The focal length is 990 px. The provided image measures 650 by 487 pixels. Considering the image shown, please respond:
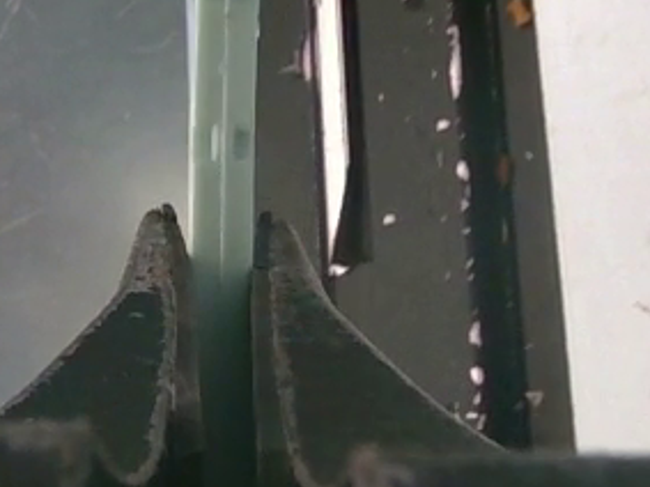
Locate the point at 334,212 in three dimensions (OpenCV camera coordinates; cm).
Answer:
(0.3, -1.2, 36.6)

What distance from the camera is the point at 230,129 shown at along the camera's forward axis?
0.393ft

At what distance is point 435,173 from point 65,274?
0.668 feet

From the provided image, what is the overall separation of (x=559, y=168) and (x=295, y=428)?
256 millimetres

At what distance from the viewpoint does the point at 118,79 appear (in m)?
0.442

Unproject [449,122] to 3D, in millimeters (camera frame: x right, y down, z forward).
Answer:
(42, -42, 340)

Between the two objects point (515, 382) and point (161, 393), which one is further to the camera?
point (515, 382)

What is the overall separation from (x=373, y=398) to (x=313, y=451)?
15mm

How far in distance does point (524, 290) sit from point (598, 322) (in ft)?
0.089

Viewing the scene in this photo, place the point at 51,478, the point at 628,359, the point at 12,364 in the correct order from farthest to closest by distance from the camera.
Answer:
the point at 12,364 → the point at 628,359 → the point at 51,478

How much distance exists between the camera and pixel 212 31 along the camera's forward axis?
11.5cm

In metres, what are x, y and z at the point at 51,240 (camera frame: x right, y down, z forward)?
(-0.132, -0.002, 0.471)

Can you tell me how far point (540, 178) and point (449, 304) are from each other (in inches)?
2.05

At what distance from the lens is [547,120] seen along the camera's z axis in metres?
0.321

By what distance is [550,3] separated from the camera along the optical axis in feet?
1.050

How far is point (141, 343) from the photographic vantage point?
95mm

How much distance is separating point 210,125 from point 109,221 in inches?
13.24

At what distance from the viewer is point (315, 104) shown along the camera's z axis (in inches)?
14.62

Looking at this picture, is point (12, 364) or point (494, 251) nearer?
point (494, 251)

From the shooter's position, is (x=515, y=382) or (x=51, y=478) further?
(x=515, y=382)

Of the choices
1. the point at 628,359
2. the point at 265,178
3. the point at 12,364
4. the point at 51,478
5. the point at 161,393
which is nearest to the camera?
the point at 51,478

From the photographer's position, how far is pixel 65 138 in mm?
466

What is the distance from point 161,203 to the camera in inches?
16.69
